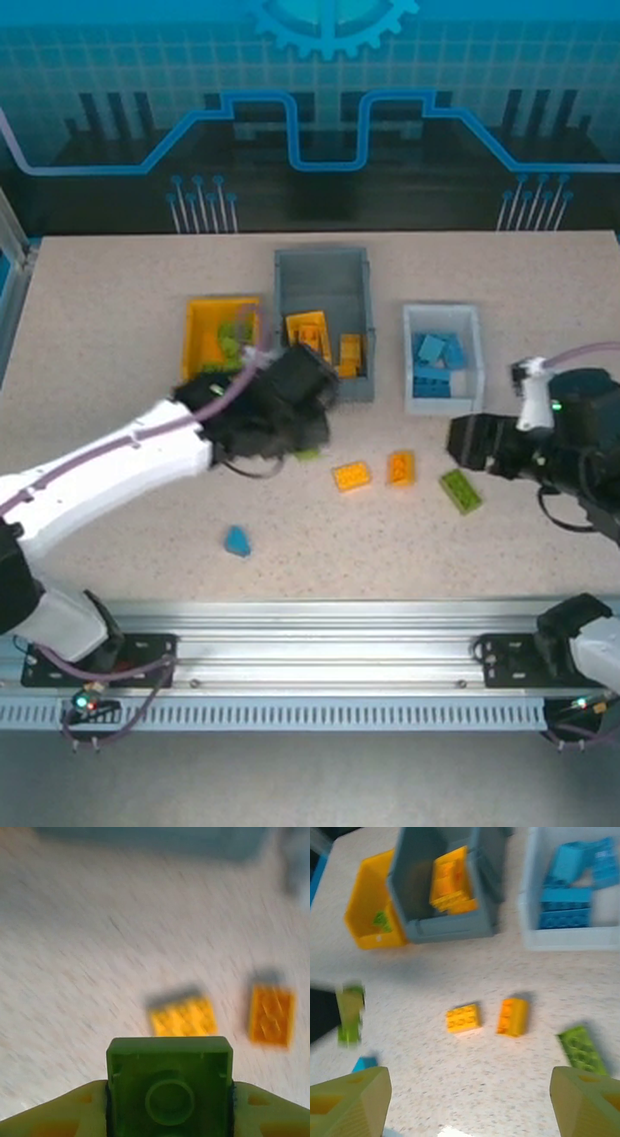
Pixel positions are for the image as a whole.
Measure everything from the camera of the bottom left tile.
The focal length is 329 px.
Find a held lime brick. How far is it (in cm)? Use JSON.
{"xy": [169, 1075], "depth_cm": 7.9}
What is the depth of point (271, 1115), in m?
0.070
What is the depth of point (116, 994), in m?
0.250
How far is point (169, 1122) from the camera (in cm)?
7.8
